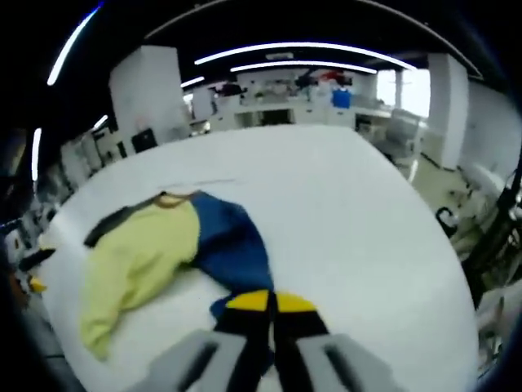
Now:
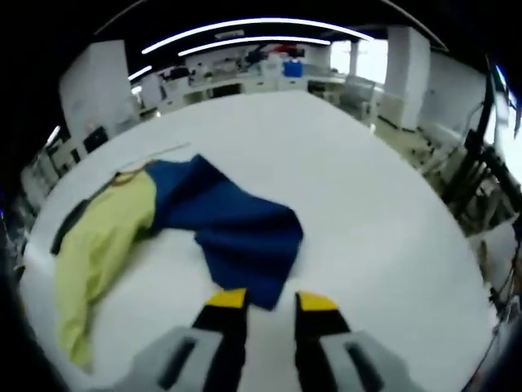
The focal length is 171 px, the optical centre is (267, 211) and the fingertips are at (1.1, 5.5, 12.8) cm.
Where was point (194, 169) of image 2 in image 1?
[236, 215]
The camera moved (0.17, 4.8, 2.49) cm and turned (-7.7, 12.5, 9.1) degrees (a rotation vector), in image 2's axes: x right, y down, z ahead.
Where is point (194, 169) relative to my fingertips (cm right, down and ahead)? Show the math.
Match in image 1: (236, 215)
Lens distortion: too large to triangulate
Estimated depth ≈ 19.3 cm
Right of the camera ≈ -9.1 cm
Down from the camera ≈ -5.2 cm
Offset = (right, down, depth) - fingertips = (-9.1, -5.2, 19.3) - (1.1, 5.5, 12.8) = (-10.2, -10.7, 6.5) cm
Between the fingers? no
